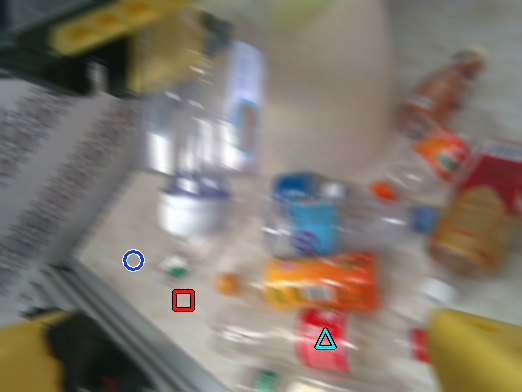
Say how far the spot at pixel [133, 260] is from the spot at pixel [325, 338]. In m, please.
Estimated: 0.405 m.
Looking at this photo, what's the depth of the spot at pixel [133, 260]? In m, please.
Roughly 0.614 m.
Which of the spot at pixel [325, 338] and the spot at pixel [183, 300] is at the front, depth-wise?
The spot at pixel [325, 338] is closest.
